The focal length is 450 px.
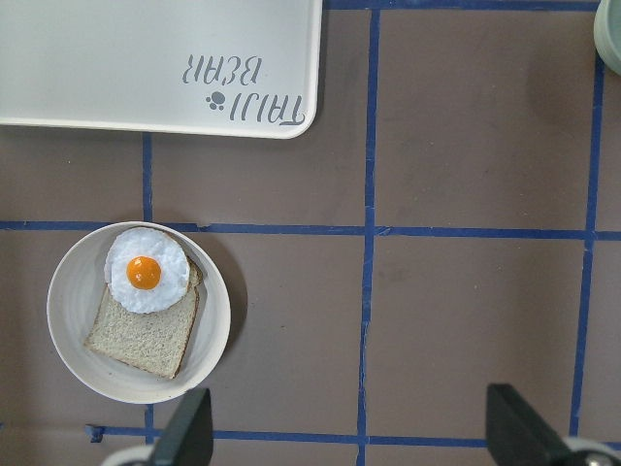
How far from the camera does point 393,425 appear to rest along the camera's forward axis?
1.688ft

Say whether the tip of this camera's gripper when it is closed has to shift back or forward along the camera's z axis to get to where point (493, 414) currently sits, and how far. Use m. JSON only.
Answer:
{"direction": "back", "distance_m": 0.020}

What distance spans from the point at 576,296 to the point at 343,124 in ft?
1.046

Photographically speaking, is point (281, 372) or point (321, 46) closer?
point (321, 46)

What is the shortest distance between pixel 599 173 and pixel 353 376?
0.347m

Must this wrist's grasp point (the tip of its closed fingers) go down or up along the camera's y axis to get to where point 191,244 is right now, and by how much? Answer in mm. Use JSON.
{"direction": "up", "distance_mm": 46}

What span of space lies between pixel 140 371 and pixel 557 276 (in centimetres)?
47.8

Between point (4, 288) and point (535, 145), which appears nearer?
point (535, 145)

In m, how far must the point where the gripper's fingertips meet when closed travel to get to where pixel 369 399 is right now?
0.380

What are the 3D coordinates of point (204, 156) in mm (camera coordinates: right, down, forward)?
(-118, -83, 493)

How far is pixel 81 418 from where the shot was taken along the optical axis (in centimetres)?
52.6

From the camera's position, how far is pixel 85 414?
0.525 metres

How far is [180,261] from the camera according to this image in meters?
0.481

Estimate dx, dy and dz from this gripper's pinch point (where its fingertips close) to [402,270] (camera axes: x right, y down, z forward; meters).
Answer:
(0.087, -0.016, 0.338)

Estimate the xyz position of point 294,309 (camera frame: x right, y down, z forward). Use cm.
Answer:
(-2.0, 8.5, 50.6)

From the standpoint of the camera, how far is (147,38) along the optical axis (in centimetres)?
48.1

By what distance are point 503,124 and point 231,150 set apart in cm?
29.3

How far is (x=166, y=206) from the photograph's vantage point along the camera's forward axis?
0.501 m

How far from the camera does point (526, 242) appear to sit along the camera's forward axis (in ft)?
1.614

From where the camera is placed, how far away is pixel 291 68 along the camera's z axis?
0.480 m

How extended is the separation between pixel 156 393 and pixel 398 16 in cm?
48.5

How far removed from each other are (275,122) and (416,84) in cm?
15.6

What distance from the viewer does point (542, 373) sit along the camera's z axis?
19.87 inches

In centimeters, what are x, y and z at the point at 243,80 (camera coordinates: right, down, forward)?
(-7.4, -16.4, 48.3)
